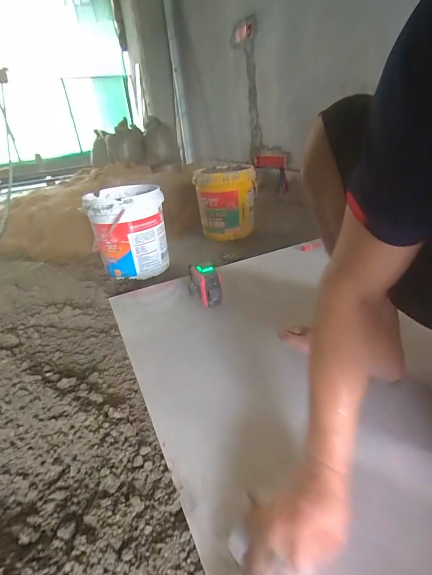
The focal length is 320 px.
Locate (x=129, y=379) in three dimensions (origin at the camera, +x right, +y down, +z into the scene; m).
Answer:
(-0.184, 0.197, 0.677)

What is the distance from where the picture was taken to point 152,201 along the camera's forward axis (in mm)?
1247

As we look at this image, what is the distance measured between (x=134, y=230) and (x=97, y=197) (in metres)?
0.283

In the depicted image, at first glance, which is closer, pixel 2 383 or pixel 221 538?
pixel 221 538

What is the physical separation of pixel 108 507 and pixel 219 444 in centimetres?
18.9

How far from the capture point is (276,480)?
0.440 meters

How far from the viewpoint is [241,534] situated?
389 mm

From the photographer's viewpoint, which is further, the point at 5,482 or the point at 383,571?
the point at 5,482

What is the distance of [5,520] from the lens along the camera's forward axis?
46.3 cm

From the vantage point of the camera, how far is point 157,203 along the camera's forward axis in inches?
50.23

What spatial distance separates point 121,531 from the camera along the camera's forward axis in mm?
400

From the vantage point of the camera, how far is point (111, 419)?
1.819 feet

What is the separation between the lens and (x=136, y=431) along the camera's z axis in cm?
55.1

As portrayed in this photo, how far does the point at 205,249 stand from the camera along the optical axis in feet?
5.418

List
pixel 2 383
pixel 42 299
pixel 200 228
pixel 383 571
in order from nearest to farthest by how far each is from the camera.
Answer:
1. pixel 383 571
2. pixel 2 383
3. pixel 42 299
4. pixel 200 228

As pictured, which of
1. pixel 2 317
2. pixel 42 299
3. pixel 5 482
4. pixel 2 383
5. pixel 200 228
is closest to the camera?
pixel 5 482

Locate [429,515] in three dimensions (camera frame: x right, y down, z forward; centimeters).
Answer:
(27.5, 29.4, 40.9)

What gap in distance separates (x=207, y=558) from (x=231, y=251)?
1.316 meters

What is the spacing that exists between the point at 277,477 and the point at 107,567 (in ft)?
0.761

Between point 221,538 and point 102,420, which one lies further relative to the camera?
point 102,420

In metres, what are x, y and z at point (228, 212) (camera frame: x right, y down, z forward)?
(0.066, -0.399, 1.686)

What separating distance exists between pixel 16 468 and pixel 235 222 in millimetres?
1464

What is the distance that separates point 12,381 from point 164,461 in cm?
37.6
